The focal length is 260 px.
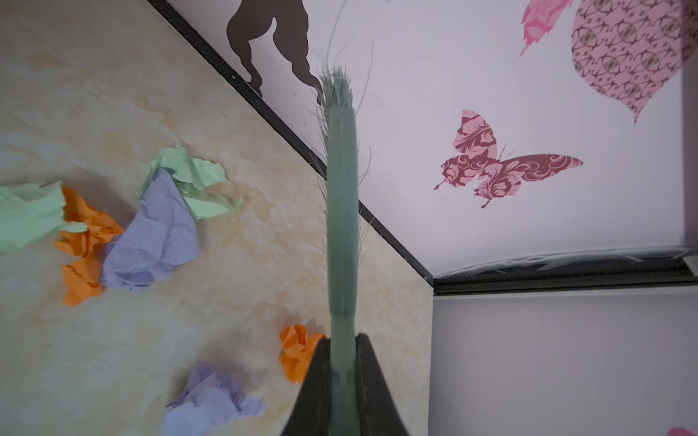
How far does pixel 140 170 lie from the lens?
0.721 feet

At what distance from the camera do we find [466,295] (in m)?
0.60

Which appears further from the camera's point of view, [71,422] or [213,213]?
[213,213]

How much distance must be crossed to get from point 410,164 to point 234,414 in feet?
1.18

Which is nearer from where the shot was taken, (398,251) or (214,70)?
(214,70)

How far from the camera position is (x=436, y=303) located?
64.0 centimetres

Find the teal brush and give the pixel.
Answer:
(342,223)

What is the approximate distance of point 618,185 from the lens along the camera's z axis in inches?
14.28

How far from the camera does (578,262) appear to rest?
1.587 ft

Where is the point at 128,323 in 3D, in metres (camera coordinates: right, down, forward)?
(-0.168, 0.075, 0.196)

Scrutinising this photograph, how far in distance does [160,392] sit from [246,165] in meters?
0.21

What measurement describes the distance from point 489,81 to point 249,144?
29.5 centimetres

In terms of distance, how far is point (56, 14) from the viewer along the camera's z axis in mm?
194

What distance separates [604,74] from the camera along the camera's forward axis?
26.7 cm

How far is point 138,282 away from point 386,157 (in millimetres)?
338

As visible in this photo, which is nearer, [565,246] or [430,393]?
[565,246]

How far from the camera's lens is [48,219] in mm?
158

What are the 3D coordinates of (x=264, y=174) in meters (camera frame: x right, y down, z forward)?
(-0.105, -0.052, 0.314)
